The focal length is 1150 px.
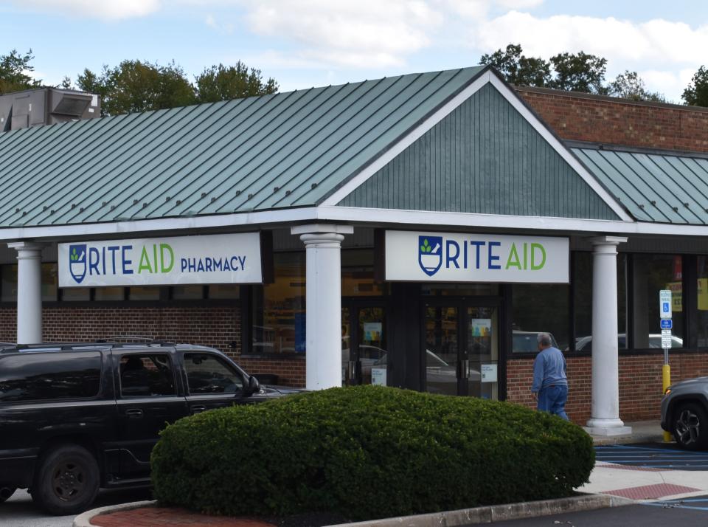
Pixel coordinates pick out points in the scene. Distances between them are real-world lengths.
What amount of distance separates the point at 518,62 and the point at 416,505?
6648 cm

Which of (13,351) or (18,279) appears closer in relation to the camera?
(13,351)

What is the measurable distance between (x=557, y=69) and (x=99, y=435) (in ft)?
222

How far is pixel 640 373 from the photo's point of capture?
867 inches

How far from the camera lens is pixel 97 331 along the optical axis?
894 inches

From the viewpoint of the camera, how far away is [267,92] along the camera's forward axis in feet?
229

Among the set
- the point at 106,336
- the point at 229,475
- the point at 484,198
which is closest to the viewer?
the point at 229,475

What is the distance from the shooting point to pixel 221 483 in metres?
10.6

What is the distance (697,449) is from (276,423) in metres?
9.59

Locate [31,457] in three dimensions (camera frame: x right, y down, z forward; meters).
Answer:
(-3.29, 1.97, 11.73)

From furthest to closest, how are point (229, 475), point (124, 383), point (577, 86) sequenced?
point (577, 86)
point (124, 383)
point (229, 475)

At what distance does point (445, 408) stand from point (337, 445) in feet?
5.15

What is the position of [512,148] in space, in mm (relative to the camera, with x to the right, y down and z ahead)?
(2548, -1838, 18438)

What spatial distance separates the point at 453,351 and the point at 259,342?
341 cm

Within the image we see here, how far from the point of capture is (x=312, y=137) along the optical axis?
60.8ft

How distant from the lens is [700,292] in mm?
22938

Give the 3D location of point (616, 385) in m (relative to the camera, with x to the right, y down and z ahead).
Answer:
(4.43, 2.06, 19.44)

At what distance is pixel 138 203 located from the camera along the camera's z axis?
62.3 feet

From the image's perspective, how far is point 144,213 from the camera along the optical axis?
18.5 meters

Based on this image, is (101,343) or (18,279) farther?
(18,279)

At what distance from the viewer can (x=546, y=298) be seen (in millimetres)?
20984

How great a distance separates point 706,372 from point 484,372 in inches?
224

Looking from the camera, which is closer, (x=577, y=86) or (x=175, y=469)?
(x=175, y=469)
